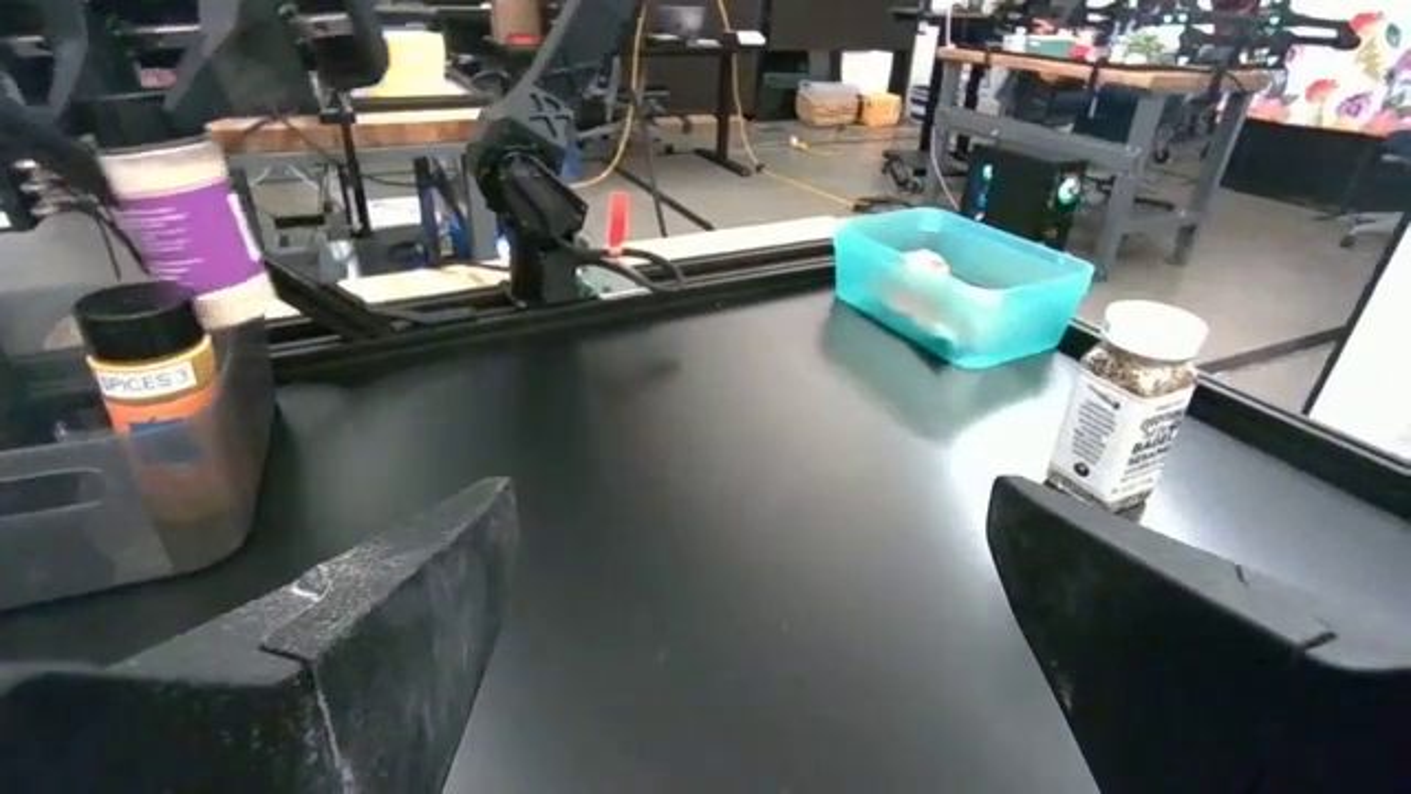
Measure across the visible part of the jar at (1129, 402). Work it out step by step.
Physical span ~ 5.5 cm
Edges: (1077, 381), (1181, 424)
Span in the image = sqrt((1181 - 1077)**2 + (424 - 381)**2) = 113 px
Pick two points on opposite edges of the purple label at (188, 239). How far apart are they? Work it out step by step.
Physical span ~ 4.8 cm
Edges: (181, 192), (198, 294)
Span in the image = sqrt((198 - 181)**2 + (294 - 192)**2) = 103 px
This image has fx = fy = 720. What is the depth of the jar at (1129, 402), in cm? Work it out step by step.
Depth = focal length * physical span / span in the image = 720 * 5.5 / 113 = 35.0 cm
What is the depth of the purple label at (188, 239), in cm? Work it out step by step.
Depth = focal length * physical span / span in the image = 720 * 4.8 / 103 = 33.6 cm
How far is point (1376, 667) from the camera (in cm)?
5.8
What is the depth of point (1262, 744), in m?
0.066
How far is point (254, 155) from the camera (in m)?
1.267
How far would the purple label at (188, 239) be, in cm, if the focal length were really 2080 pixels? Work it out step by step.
Depth = focal length * physical span / span in the image = 2080 * 4.8 / 103 = 96.9 cm
